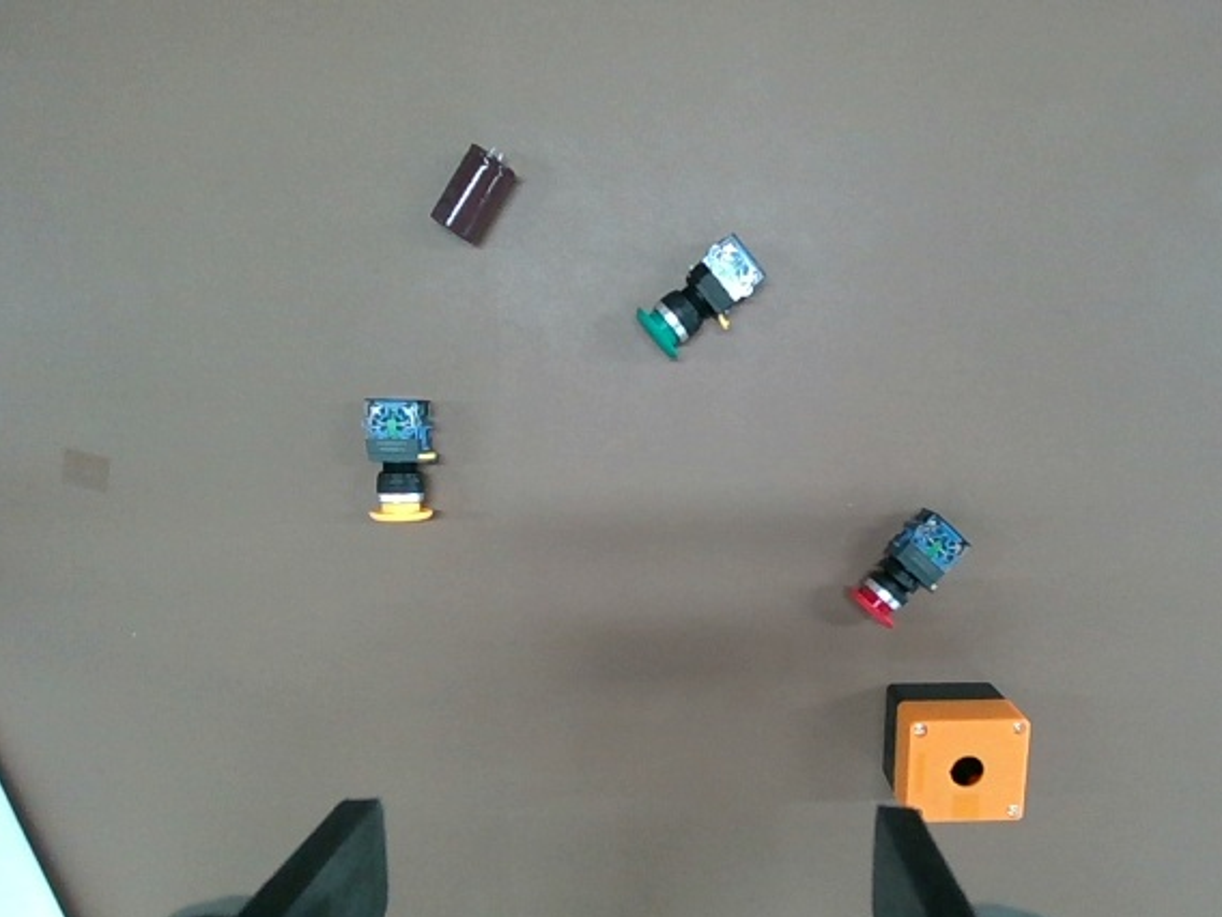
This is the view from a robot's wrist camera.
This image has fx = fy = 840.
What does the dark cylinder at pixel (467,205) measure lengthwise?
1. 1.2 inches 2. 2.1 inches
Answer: 2
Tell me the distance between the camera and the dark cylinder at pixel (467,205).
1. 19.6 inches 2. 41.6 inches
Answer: 1
